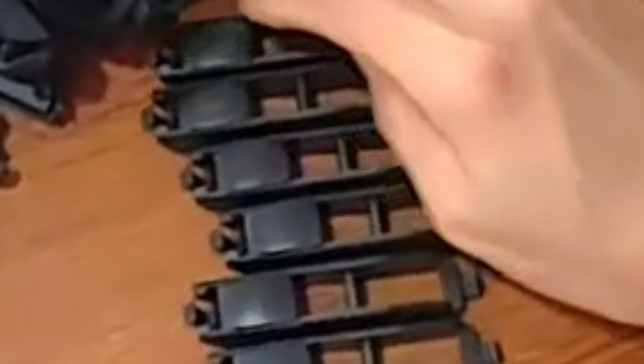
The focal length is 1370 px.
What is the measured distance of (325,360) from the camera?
0.366 meters

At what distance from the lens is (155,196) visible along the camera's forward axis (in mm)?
381

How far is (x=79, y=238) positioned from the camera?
14.88 inches

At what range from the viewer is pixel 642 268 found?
309 millimetres

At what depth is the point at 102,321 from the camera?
14.62 inches

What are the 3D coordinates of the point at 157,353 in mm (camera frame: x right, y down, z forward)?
(-44, 46, 368)

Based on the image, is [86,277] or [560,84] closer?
[560,84]

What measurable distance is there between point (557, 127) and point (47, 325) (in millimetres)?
150

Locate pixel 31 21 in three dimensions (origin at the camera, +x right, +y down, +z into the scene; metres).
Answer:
(-0.073, -0.040, 0.339)

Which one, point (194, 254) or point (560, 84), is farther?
point (194, 254)

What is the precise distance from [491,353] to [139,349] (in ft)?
0.307

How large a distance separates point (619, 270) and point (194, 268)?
0.119 meters

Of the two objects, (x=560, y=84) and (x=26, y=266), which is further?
(x=26, y=266)

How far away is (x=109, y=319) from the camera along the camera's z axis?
371 mm

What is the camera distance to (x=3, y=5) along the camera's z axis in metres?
0.339

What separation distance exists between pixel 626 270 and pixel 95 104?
158 millimetres

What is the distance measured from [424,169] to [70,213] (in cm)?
10.7

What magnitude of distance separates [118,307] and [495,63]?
0.130 meters

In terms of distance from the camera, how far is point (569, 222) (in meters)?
0.309

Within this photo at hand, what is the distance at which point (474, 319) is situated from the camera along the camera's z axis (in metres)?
0.375

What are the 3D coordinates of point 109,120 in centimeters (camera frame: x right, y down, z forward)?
(-6.1, -1.7, 38.8)
